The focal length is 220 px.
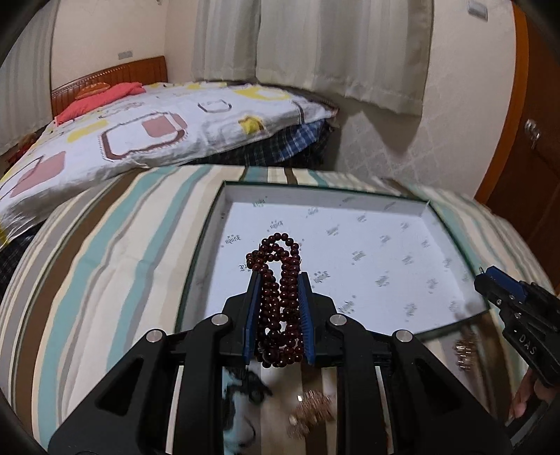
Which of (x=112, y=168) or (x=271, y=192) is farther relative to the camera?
(x=112, y=168)

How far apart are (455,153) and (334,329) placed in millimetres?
894

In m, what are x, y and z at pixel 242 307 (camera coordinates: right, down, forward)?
(-0.016, 0.035, 0.088)

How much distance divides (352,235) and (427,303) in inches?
5.17

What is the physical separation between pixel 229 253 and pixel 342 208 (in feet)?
0.57

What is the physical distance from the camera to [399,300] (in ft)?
0.65

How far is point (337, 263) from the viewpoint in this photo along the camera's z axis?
0.770ft

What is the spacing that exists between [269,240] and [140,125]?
612mm

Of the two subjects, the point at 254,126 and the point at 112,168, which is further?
the point at 254,126

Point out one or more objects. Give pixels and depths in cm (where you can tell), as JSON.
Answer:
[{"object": "dark red bead bracelet", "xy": [278, 301]}, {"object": "green box", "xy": [368, 245], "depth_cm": 25.9}, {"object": "striped bedspread", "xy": [104, 280], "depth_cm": 17.7}, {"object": "patterned quilt", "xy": [140, 132], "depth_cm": 46.7}]

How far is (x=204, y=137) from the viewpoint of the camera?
0.54 m

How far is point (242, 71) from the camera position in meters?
0.99

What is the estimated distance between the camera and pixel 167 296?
181 mm

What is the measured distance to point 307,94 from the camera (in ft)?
2.92

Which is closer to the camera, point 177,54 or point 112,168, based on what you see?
point 112,168

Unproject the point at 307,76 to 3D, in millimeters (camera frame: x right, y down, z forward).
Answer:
(115, -637, 756)

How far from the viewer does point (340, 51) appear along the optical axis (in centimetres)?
63.1

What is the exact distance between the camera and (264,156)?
0.75 metres
